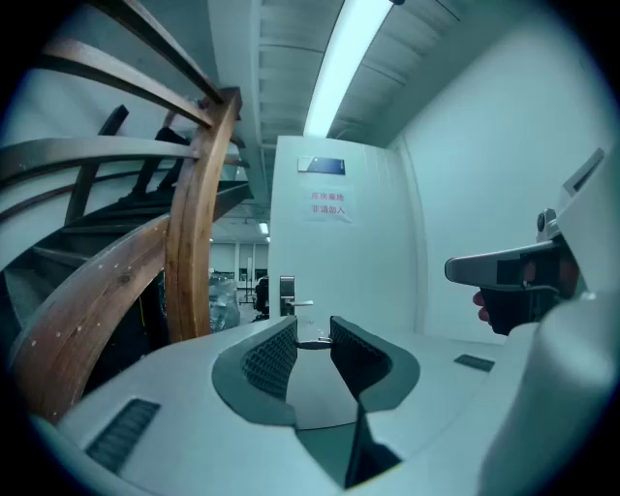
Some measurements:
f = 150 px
Input: Is the spot at pixel <413, 132> less than 200 cm from the camera? Reply YES or NO.
Output: YES
Input: Distance, the spot at pixel <413, 132> to the spot at pixel <308, 266>?
Output: Best guess: 111.4 cm.
Input: The spot at pixel <396, 181>: less than 210 cm from camera? Reply YES or NO.
Output: YES
